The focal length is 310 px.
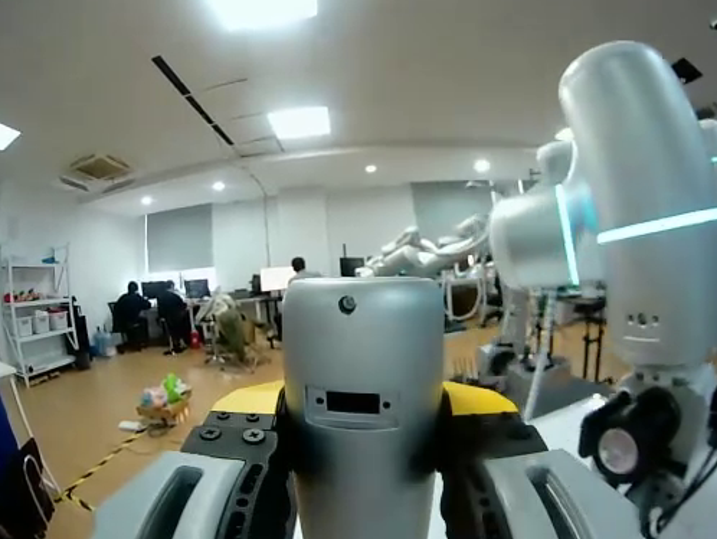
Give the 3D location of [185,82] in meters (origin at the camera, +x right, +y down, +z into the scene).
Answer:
(-1.386, -1.435, 1.774)

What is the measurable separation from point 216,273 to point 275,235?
1185mm

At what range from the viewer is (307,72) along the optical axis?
6.712ft

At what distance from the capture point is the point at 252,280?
462.1 centimetres

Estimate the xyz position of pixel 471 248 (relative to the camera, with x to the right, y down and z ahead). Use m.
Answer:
(0.536, -0.096, 1.377)

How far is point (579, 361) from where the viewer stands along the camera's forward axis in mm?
2173

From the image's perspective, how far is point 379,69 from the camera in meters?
2.10

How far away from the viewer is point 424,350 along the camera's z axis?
0.08 m

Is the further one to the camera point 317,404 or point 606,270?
point 606,270

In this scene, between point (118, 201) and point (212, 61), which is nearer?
point (212, 61)

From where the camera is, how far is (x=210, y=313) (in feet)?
11.73

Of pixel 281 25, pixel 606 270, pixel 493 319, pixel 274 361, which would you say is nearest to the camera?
pixel 606 270

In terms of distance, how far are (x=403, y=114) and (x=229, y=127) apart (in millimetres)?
1859

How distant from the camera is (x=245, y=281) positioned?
4726 mm

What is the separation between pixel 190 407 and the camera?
7.214 ft

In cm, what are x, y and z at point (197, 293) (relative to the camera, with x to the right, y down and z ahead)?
(-265.5, 41.8, 454.7)

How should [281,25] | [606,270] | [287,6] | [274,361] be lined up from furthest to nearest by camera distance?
[274,361] → [281,25] → [287,6] → [606,270]

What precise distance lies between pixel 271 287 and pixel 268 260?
20.94 inches

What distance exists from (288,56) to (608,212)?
235.3cm

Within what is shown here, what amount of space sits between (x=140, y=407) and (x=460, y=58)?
371.8cm

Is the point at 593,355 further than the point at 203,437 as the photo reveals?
Yes

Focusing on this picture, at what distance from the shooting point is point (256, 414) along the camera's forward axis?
0.263ft

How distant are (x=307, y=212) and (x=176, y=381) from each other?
3390 mm
